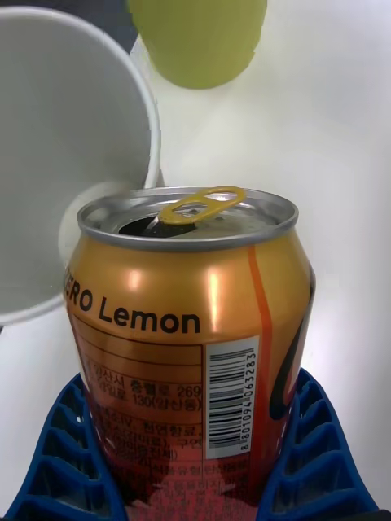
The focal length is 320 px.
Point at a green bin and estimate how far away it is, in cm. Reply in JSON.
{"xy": [198, 37], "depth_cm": 34.8}
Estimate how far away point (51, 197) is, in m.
0.39
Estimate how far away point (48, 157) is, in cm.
34.6
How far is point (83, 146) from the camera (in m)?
0.35
